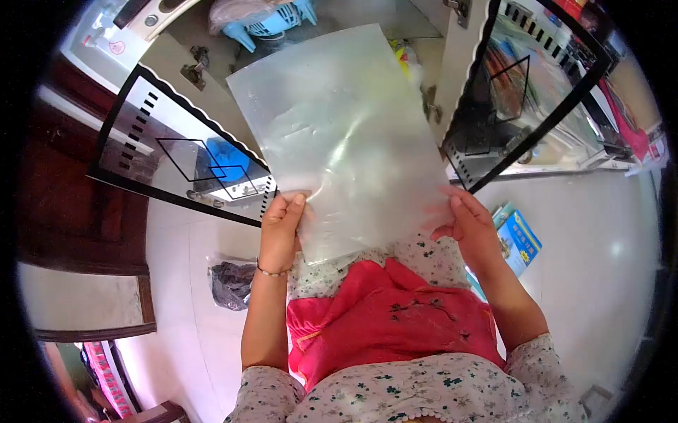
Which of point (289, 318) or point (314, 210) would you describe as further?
point (289, 318)

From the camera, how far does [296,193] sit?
11.88 inches

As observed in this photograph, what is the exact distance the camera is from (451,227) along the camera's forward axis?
0.292 metres

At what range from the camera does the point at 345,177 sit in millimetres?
293

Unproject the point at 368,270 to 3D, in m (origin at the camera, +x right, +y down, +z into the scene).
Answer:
(0.050, 0.116, 0.458)

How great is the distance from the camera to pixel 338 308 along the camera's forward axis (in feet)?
1.237

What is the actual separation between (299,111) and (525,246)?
912mm

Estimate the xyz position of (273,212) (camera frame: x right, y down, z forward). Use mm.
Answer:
(-104, -6, 302)

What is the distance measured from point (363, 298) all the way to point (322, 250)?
157mm

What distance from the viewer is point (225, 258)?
915 millimetres

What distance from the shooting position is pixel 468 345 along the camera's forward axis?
0.230m

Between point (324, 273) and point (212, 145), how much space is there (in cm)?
51.0

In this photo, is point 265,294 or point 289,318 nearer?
point 265,294

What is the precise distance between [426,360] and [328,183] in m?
0.267

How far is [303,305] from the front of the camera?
0.387m

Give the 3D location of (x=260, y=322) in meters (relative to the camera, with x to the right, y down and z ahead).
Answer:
(-0.131, 0.162, 0.287)

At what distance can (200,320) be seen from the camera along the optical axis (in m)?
0.889

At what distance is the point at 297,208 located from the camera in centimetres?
30.4

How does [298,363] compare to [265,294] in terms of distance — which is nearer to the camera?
[265,294]

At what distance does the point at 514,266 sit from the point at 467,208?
0.669 m

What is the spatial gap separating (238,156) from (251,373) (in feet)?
1.854
